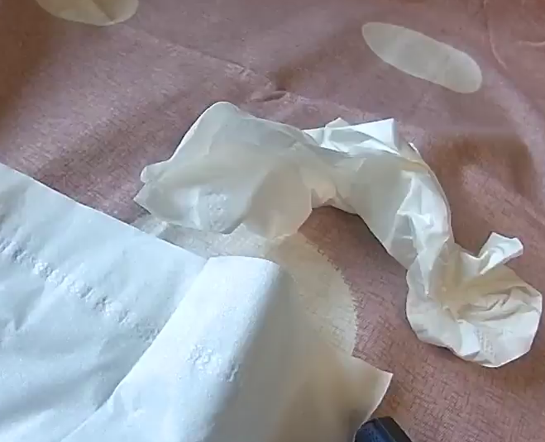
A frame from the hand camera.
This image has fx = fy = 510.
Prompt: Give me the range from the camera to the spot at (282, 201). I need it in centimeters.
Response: Roughly 14.7 centimeters.

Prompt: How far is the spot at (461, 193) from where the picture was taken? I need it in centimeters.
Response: It's roughly 18.3 centimeters from the lens.

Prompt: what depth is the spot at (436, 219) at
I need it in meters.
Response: 0.142 meters from the camera.

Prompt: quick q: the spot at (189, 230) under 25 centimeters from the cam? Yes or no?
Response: yes

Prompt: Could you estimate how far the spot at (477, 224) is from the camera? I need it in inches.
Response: Roughly 6.9 inches from the viewpoint.

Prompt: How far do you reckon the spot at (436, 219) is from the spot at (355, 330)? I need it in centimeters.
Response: My estimate is 3.9 centimeters.

